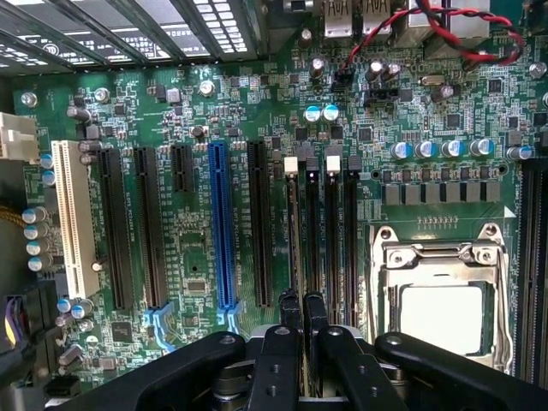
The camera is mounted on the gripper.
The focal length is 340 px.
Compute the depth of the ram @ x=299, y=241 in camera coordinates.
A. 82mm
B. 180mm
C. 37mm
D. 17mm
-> B
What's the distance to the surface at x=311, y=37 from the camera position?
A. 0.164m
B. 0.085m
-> A
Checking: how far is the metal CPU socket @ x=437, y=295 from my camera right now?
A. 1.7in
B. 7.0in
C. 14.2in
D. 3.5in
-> B
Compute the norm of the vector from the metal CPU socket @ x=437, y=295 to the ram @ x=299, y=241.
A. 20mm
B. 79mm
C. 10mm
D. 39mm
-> B
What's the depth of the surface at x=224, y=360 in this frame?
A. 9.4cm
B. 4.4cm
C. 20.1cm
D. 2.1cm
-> A
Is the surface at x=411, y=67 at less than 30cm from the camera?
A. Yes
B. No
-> A
